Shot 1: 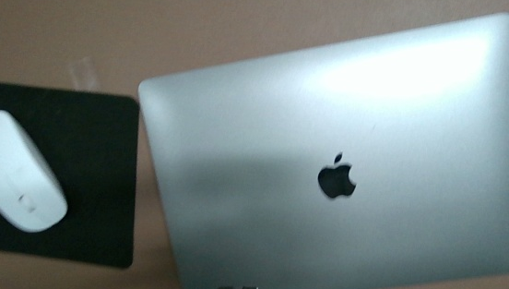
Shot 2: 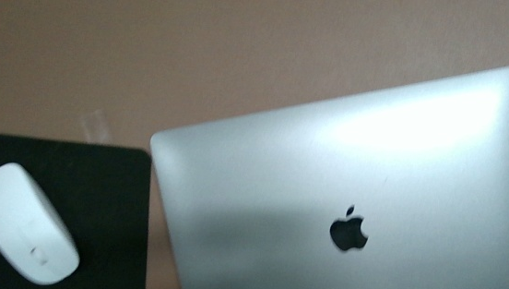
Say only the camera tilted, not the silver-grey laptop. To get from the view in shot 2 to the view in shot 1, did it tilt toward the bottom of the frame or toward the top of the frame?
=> toward the bottom of the frame
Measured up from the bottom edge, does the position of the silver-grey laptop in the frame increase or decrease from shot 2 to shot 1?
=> increase
